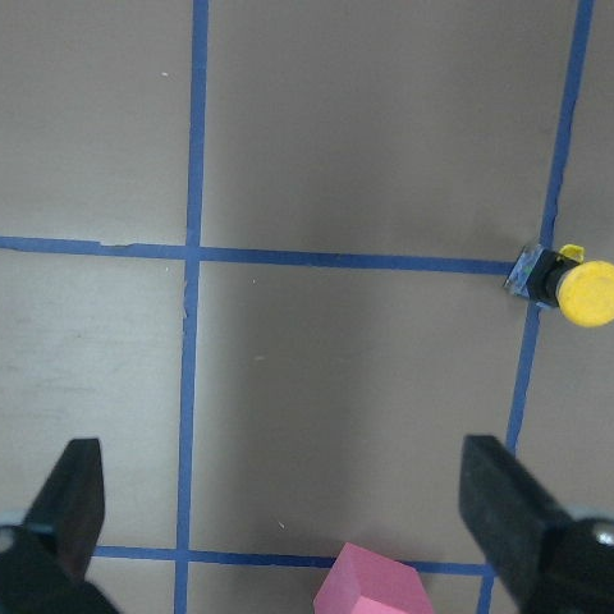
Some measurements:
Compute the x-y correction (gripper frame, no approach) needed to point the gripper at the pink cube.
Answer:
Right by 0.075m; down by 0.206m
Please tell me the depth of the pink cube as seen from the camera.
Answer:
0.419m
